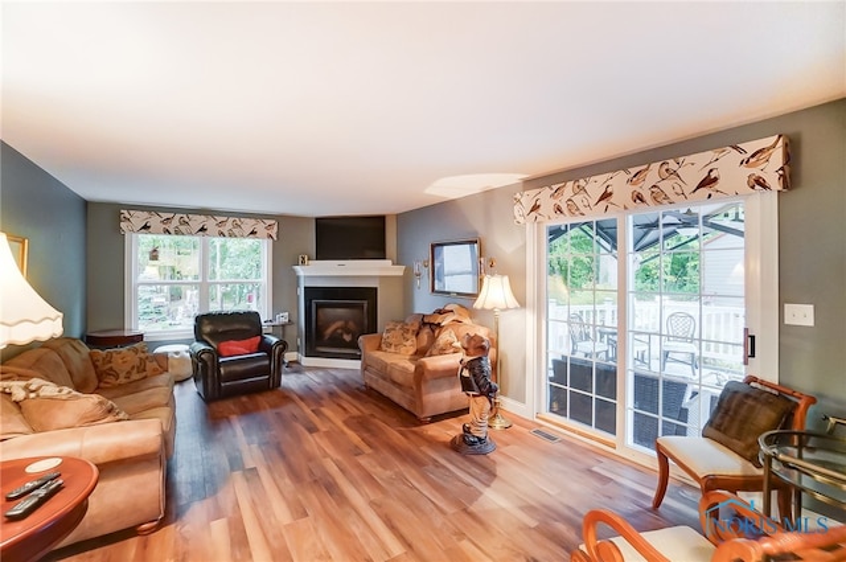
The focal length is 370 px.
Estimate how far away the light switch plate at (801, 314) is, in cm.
209.4
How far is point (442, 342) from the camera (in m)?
3.898
